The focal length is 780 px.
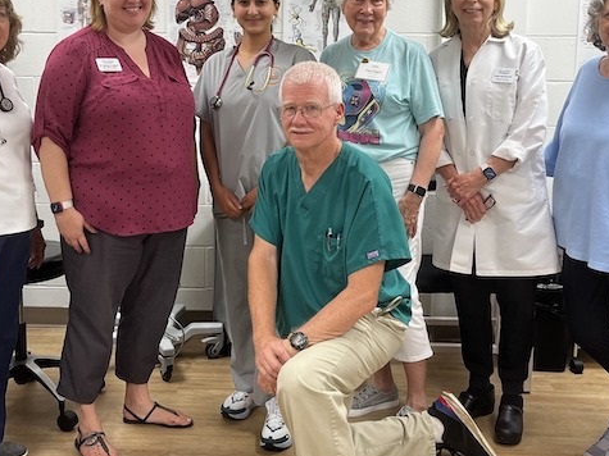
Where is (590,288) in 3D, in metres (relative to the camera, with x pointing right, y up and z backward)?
(0.92, -0.20, -2.54)

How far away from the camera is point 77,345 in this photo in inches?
98.0

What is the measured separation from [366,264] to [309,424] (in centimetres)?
42

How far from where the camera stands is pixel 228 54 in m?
2.64

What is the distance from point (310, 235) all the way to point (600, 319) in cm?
110

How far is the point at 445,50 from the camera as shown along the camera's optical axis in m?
2.69

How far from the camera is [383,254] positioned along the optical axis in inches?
78.0

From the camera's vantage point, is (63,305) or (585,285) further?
(63,305)

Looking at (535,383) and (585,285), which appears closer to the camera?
(585,285)

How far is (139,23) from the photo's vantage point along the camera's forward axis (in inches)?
93.8

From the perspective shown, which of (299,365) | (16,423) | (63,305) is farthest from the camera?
(63,305)

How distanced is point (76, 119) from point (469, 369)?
1.66 m

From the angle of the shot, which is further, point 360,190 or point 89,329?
point 89,329

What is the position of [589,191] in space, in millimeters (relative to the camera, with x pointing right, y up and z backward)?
(889, 115, -2449)

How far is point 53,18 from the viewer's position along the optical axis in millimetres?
3665

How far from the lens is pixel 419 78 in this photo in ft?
8.38

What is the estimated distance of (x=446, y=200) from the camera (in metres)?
2.74

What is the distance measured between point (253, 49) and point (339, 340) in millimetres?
1094

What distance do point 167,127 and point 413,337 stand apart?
1.11 metres

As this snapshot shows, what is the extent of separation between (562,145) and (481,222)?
36 cm

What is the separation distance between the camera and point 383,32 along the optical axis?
261cm

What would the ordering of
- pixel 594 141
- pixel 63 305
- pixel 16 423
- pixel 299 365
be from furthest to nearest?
pixel 63 305 > pixel 16 423 > pixel 594 141 > pixel 299 365

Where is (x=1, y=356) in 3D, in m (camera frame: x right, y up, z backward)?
(-0.94, -0.40, -2.42)
